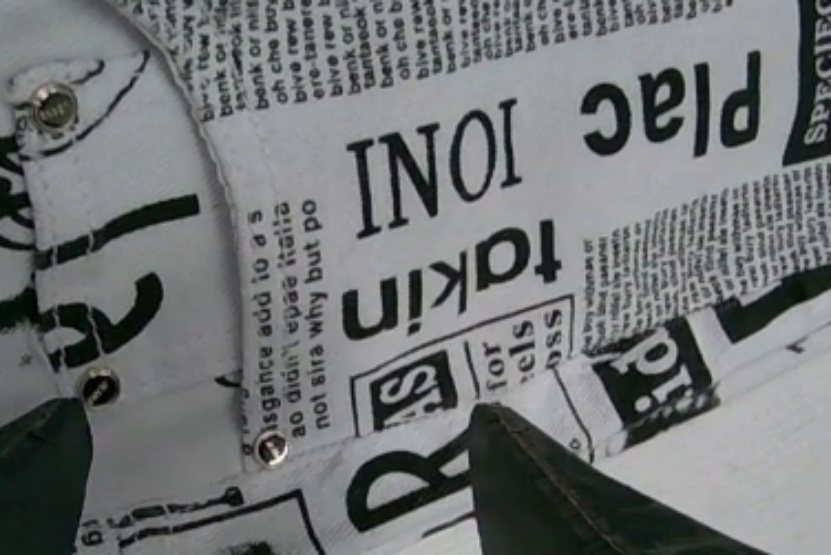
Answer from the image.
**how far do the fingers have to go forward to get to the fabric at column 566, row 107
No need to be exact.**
3 inches.

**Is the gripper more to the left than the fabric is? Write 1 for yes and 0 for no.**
1

